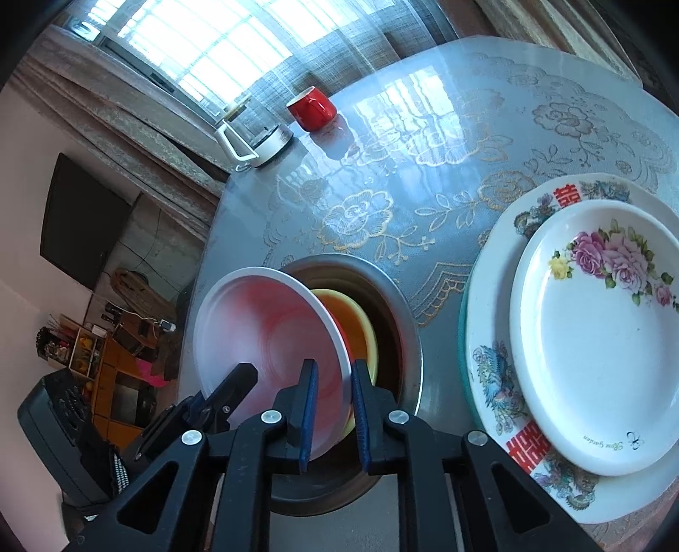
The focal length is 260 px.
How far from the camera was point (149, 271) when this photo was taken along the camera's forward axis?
1.44 meters

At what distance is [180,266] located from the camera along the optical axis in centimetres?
147.4

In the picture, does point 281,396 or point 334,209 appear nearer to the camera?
point 281,396

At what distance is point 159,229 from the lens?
1242 mm

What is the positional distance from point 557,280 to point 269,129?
65.8 cm

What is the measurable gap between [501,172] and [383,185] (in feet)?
0.44

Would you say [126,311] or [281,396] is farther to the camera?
[126,311]

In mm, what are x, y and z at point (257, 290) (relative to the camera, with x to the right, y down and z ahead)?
(-48, -4, 160)

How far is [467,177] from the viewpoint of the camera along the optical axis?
21.1 cm

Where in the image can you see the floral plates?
(594,331)

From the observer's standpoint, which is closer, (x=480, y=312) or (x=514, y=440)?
(x=514, y=440)

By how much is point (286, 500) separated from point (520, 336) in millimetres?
152

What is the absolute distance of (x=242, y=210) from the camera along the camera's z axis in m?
0.50

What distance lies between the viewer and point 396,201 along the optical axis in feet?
0.82

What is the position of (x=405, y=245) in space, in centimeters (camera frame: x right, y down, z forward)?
(6.2, -4.4, 21.8)

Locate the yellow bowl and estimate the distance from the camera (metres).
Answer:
(361,327), 0.147 metres

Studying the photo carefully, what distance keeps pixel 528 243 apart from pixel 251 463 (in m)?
0.16

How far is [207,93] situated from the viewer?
3.016 ft

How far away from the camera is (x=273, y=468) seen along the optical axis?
66mm
